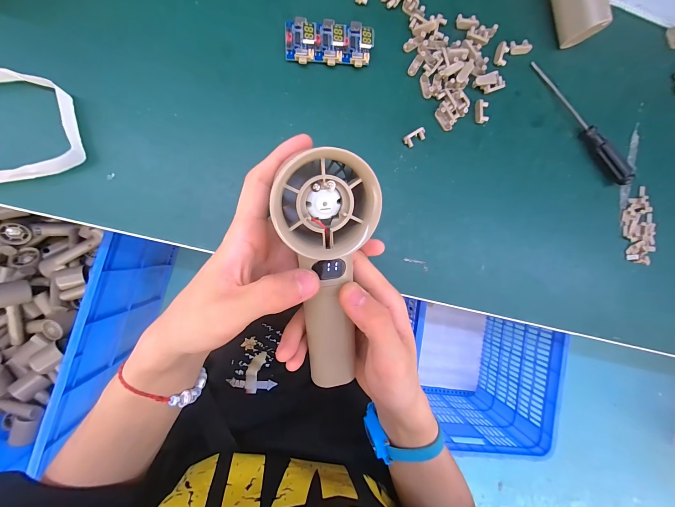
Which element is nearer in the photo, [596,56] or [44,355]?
[596,56]

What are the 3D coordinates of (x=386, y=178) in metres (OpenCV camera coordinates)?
(0.040, -0.061, 0.234)

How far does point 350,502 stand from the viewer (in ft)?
0.735

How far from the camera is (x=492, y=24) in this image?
9.37 inches

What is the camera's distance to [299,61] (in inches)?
8.57

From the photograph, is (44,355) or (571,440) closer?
(44,355)

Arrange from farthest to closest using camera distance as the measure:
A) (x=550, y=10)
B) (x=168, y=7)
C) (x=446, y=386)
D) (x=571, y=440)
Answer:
(x=571, y=440) → (x=446, y=386) → (x=550, y=10) → (x=168, y=7)

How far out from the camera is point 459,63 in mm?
231

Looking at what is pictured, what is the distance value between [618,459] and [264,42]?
1.702 m

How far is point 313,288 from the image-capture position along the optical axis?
16.3 cm

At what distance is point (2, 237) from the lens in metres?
0.679

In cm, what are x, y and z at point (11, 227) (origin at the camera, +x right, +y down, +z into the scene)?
(-77.9, -6.1, 67.8)

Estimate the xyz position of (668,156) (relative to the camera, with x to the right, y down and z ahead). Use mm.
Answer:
(317, -92, 272)

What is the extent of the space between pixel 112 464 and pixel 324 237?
246 mm

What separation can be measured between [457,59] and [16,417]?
3.486 ft

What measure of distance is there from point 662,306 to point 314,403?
0.366 meters

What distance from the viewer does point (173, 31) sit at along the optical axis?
0.209 metres

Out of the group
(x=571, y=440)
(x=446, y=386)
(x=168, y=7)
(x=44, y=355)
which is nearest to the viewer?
(x=168, y=7)

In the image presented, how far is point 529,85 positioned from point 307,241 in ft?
0.808

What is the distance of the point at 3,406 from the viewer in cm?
63.5

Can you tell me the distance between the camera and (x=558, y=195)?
25.2 cm

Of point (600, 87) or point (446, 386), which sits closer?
point (600, 87)

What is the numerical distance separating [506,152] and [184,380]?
0.322 meters
